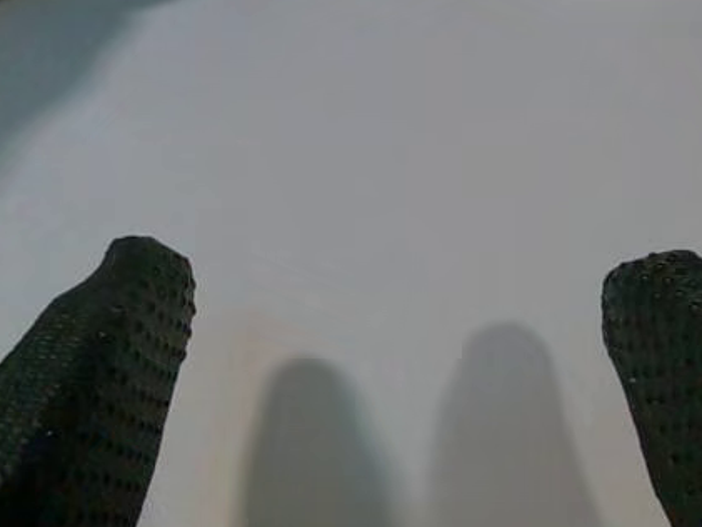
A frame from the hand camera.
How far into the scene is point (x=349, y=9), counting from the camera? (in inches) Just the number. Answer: 8.0
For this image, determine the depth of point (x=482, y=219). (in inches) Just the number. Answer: 5.7
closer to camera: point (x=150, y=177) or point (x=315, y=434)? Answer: point (x=315, y=434)
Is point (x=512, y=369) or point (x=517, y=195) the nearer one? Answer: point (x=512, y=369)
